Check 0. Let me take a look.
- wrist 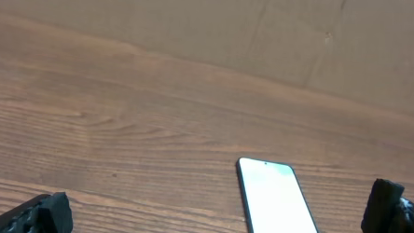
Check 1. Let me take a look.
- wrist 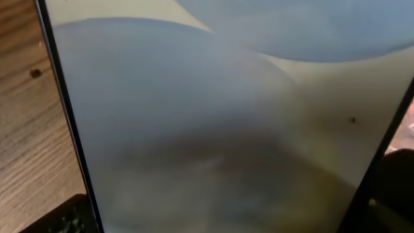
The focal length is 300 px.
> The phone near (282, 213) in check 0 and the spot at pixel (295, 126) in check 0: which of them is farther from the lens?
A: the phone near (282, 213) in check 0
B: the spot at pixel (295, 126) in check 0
B
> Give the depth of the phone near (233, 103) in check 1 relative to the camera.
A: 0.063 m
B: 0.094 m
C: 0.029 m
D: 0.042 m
A
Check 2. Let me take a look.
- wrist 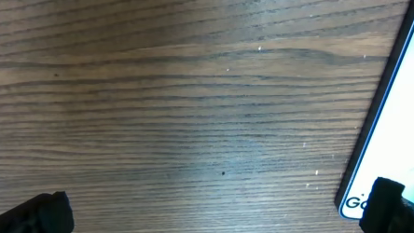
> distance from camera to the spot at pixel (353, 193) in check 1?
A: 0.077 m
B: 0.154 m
A
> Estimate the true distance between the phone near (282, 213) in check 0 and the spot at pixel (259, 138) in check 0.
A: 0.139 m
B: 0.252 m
A
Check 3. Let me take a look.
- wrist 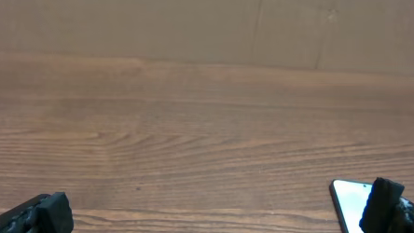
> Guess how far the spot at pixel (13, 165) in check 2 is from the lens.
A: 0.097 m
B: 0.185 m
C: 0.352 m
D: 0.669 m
B
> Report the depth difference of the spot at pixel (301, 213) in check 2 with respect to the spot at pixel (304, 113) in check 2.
0.034 m
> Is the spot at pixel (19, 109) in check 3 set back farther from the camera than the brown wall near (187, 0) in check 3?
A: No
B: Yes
A
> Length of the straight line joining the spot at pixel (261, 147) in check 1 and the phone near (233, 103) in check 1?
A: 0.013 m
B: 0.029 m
A
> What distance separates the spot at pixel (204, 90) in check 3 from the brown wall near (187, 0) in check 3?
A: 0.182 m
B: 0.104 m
A
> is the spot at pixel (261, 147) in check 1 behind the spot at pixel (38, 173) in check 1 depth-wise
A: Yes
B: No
B
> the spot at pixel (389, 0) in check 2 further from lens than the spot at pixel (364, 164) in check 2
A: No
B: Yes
A
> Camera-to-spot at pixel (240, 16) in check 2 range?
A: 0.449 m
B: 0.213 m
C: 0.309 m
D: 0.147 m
D
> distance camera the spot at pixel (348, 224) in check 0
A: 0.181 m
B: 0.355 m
B
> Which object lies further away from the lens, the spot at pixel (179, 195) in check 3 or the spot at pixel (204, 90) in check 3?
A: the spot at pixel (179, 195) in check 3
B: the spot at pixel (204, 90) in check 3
B
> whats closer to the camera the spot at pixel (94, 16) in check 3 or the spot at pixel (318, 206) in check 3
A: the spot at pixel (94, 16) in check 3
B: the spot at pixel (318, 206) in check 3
B
